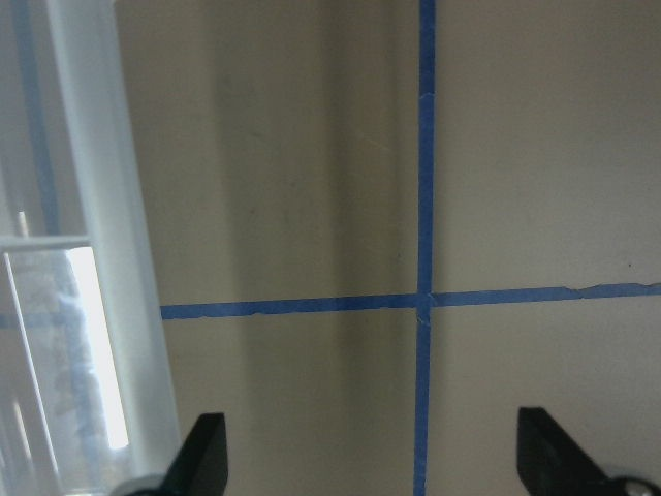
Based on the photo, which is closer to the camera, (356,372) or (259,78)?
(259,78)

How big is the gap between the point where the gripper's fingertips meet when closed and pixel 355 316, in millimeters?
171

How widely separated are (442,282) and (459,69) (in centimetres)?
13.8

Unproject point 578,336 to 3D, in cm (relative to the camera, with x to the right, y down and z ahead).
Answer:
(17.9, 6.4, 34.9)

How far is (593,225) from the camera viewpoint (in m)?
0.330

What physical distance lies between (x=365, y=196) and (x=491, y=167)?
85 mm

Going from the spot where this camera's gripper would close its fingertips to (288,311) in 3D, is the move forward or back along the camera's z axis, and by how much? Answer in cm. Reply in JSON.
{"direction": "forward", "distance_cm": 16.6}

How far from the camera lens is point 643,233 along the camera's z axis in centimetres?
33.5

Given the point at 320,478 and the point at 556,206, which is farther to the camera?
the point at 320,478

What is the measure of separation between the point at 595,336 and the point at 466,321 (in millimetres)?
99

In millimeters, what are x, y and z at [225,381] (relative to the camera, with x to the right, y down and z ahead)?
(-74, 93, 334)

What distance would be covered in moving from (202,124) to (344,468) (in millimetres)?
264

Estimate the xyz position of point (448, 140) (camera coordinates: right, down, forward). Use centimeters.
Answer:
(7.4, -6.9, 30.8)

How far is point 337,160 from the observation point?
0.305 meters

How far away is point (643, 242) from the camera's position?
33.6 centimetres

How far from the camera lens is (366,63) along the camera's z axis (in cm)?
29.4

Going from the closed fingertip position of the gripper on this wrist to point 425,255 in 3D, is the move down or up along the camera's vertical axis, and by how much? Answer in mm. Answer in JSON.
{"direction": "up", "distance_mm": 52}

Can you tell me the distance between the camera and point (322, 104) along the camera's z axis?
29.7 centimetres

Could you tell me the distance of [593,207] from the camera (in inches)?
12.87

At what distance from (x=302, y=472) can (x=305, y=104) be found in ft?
0.859

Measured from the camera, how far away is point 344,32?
0.288m

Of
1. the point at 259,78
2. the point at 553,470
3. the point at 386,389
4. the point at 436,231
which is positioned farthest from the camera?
the point at 386,389

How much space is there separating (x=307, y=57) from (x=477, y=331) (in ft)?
0.711

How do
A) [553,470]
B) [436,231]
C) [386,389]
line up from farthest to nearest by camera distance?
[386,389] → [436,231] → [553,470]

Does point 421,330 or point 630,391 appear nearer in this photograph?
point 421,330

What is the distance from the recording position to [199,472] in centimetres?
11.8

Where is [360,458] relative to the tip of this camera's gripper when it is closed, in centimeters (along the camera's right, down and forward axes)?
(0.9, 9.9, 19.7)
